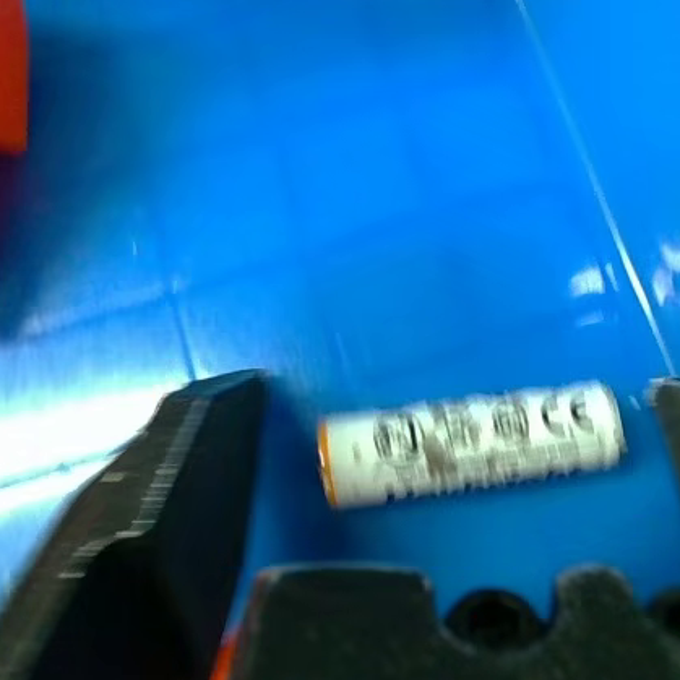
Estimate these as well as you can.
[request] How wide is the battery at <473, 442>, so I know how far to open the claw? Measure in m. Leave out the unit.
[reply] 0.014
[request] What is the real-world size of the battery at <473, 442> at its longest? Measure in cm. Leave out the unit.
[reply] 4.7
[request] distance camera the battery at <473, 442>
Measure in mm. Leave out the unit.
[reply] 99
